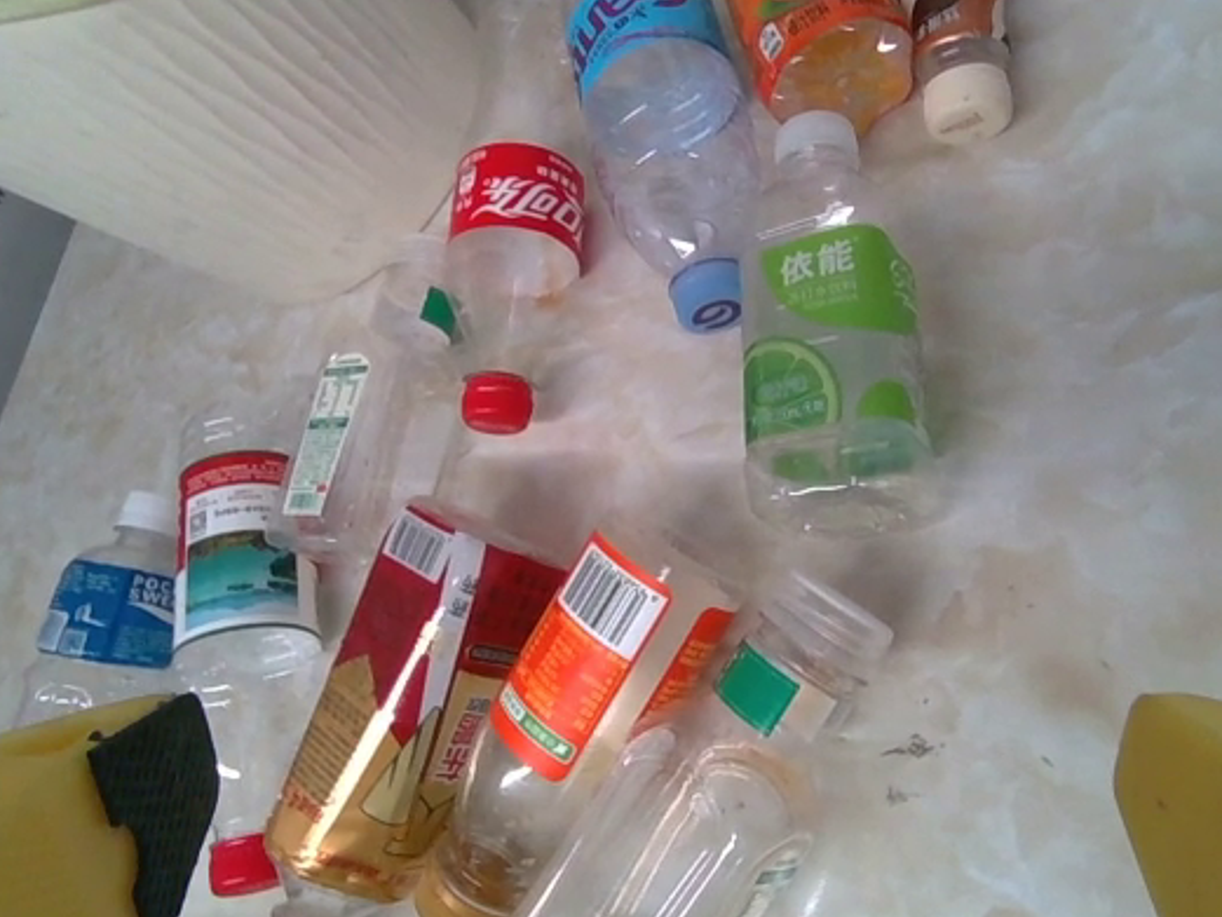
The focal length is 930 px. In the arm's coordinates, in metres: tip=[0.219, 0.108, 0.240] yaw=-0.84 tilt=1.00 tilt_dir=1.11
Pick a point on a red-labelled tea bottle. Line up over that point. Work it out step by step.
Red-labelled tea bottle: pixel (390, 688)
Where the gripper would land: (1050, 796)
Error right in the picture ≈ -0.208 m
Error up in the picture ≈ 0.040 m
Picture right, in the arm's axes = (cos(yaw), sin(yaw)) = (cos(-0.84), sin(-0.84)) = (0.667, -0.745)
Picture up, in the arm's axes = (-sin(yaw), cos(yaw)) = (0.745, 0.667)
Move = error right × picture right + error up × picture up = -0.208 × (0.667, -0.745) + 0.040 × (0.745, 0.667) = (-0.109, 0.182) m
Target = tip + move = (0.219, 0.108) + (-0.109, 0.182) = (0.110, 0.290) m
Length of the move = √((-0.109)² + 0.182²) = 0.212 m
Lined up before moving (within 0.02 m)? 0.212 ≥ 0.02, so no
